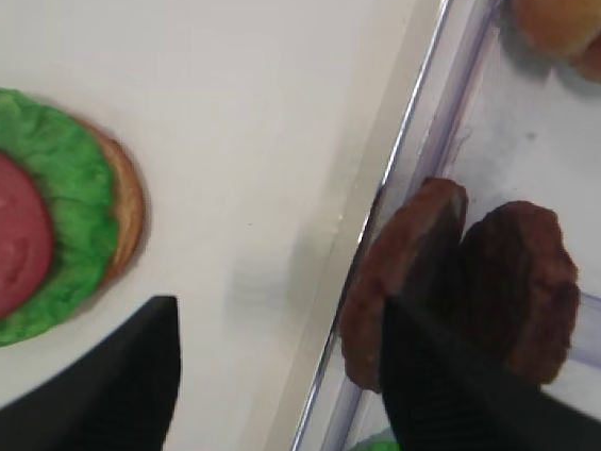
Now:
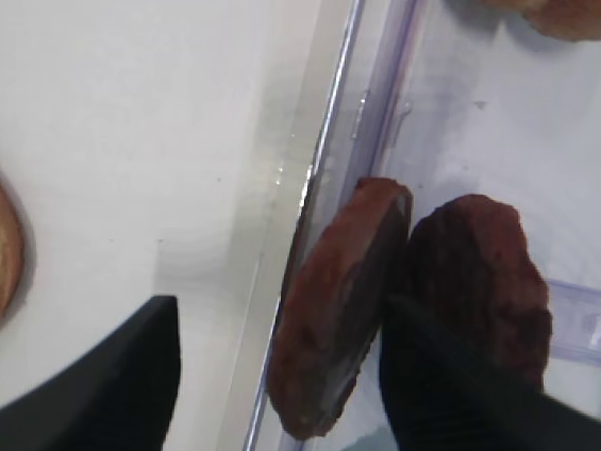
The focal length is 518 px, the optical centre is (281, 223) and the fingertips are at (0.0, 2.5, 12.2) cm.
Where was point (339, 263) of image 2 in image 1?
[408, 234]
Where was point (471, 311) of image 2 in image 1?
[513, 287]
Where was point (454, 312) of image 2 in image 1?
[498, 292]
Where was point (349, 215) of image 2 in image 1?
[416, 201]
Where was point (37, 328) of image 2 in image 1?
[144, 286]
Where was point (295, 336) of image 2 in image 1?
[369, 288]
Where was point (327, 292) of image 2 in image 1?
[397, 254]
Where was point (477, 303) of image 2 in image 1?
[518, 280]
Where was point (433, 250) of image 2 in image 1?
[482, 245]
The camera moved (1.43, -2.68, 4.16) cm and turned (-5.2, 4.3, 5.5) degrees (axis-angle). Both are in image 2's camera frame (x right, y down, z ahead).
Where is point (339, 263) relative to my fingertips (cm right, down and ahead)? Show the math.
In image 1: (408, 234)
Lens distortion: small
Without the rotation = (408, 234) rotated by (5.2, -4.3, -5.5) degrees = (366, 177)
Disparity in y = 177 − 263 = -86 px
Pixels from centre = 177 − 223 = -46 px
Depth = (focal length × move down − pixels from centre × move ahead) ÷ disparity = (518 × (-2.68) − (-46) × 4.16) ÷ (-86) = (-1388.24 − (-191.36)) ÷ (-86) = -1196.88 ÷ (-86) = 13.9 cm
Right of the camera = (x − centre x) × depth ÷ focal length = (339 − 281) × 13.9 ÷ 518 = 1.6 cm
Down from the camera = (y − centre y) × depth ÷ focal length = (263 − 223) × 13.9 ÷ 518 = 1.1 cm
From the fingertips = (right, down, depth) − fingertips = (1.6, 1.1, 13.9) − (0.0, 2.5, 12.2) = (1.6, -1.4, 1.7) cm
Between the fingers? no
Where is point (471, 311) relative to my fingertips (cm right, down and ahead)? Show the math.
In image 1: (513, 287)
Lens distortion: small
Without the rotation = (513, 287) rotated by (5.2, -4.3, -5.5) degrees = (469, 219)
Disparity in y = 219 − 311 = -92 px
Pixels from centre = 219 − 223 = -4 px
Depth = (focal length × move down − pixels from centre × move ahead) ÷ disparity = (518 × (-2.68) − (-4) × 4.16) ÷ (-92) = (-1388.24 − (-16.64)) ÷ (-92) = -1371.6 ÷ (-92) = 14.9 cm
Right of the camera = (x − centre x) × depth ÷ focal length = (471 − 281) × 14.9 ÷ 518 = 5.5 cm
Down from the camera = (y − centre y) × depth ÷ focal length = (311 − 223) × 14.9 ÷ 518 = 2.5 cm
From the fingertips = (right, down, depth) − fingertips = (5.5, 2.5, 14.9) − (0.0, 2.5, 12.2) = (5.5, 0.0, 2.7) cm
Between the fingers? no
